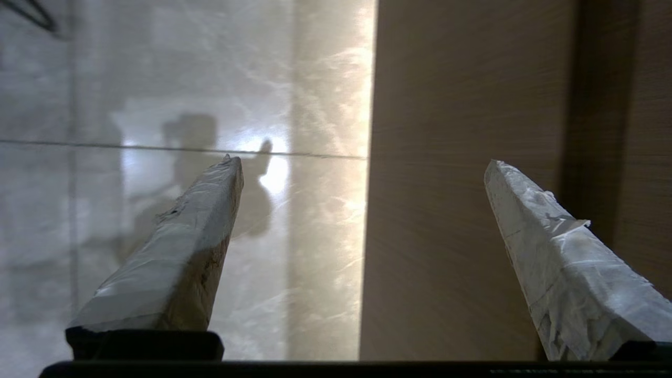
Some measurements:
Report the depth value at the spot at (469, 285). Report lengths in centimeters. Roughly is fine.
About 23 centimeters

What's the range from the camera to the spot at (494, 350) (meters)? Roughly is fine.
About 0.21 meters

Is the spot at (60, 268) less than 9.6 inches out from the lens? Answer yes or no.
No

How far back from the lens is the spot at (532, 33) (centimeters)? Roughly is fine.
About 19 centimeters

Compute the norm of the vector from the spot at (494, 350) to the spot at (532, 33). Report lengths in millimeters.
About 190 millimeters

